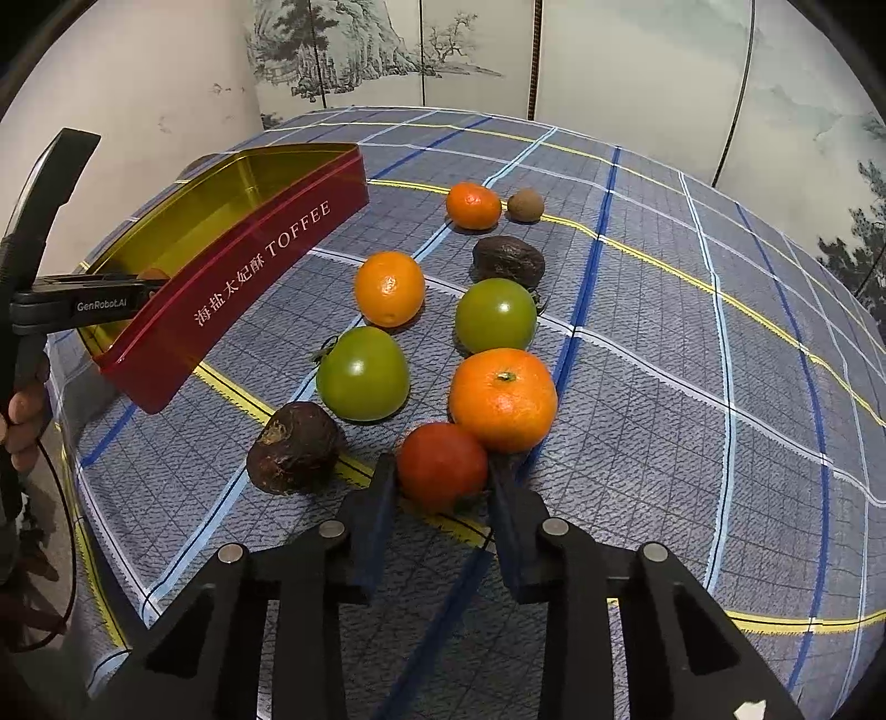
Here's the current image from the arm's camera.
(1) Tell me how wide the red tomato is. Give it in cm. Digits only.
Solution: 2.9
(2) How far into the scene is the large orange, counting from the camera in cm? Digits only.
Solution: 11.2
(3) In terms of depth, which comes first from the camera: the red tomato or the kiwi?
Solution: red tomato
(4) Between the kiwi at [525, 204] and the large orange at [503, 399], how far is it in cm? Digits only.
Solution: 16.9
